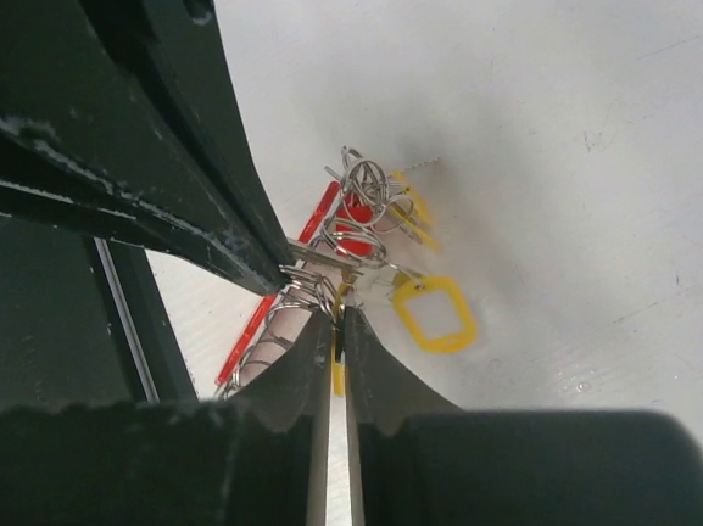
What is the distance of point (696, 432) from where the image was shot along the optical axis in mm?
181

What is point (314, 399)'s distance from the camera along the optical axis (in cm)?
8.1

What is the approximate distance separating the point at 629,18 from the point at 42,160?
23.6 centimetres

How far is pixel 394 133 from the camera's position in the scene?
0.235m

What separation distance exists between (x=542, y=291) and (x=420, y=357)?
60 millimetres

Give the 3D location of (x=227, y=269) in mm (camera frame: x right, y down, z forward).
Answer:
(-33, 2, 126)

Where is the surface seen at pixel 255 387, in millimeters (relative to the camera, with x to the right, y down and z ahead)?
(-18, 23, 86)

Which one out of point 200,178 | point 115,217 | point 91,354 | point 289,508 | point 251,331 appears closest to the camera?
point 289,508

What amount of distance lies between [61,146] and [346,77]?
0.667 ft

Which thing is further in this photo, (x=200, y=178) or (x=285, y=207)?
(x=285, y=207)

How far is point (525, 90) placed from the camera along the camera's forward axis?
0.720ft

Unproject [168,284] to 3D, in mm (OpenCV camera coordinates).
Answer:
(-102, 12, 263)

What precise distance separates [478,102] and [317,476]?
197 mm

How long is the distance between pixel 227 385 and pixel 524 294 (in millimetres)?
151

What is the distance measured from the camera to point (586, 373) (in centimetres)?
19.5

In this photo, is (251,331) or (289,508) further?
(251,331)

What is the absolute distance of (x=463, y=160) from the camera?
0.223 meters

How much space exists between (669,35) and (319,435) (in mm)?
229

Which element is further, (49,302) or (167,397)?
(49,302)

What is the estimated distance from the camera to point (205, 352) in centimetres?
24.9

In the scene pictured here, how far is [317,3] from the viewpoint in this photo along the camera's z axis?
0.854 feet

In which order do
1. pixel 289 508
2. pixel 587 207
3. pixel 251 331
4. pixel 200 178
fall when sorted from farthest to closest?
pixel 251 331, pixel 587 207, pixel 200 178, pixel 289 508

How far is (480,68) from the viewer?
227 millimetres
